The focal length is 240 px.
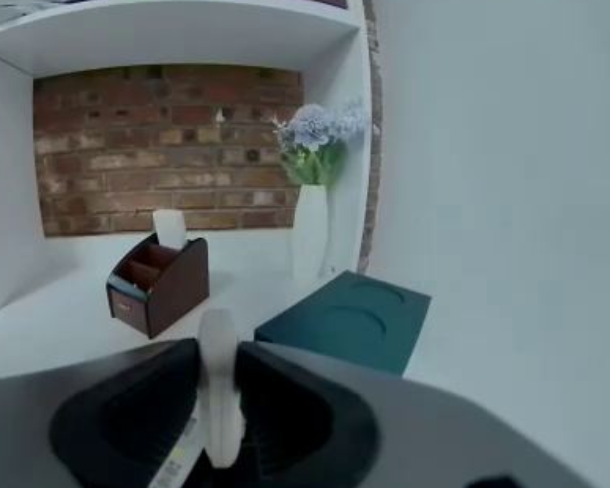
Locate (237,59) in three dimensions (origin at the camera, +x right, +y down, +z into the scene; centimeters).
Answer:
(-12.7, -43.1, 44.9)

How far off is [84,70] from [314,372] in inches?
27.79

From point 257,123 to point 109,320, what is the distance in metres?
0.594

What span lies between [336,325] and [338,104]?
1.345 ft

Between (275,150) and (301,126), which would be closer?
(301,126)

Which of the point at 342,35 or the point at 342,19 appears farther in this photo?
the point at 342,35

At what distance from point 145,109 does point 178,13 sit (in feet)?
1.010

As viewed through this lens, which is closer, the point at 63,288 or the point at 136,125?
the point at 63,288

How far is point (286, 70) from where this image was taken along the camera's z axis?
593 millimetres

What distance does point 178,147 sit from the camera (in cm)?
52.8

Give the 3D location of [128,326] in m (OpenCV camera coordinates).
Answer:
(-0.266, 0.139, 0.295)

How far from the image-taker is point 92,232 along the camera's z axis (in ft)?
1.574

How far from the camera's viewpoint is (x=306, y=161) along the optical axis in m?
0.418

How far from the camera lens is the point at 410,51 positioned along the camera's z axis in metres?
0.590

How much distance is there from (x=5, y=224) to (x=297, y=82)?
816mm

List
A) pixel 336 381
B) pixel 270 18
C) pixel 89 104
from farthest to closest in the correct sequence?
pixel 89 104 → pixel 270 18 → pixel 336 381

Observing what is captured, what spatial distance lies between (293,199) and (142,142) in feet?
1.518

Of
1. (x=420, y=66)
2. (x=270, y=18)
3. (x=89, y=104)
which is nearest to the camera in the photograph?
(x=270, y=18)

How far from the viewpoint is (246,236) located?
0.607 metres

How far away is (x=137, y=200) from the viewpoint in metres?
0.518

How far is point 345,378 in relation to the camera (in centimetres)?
7.6

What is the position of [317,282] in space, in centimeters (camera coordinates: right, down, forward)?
(2.9, 8.5, 54.0)

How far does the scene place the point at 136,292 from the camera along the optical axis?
0.280m
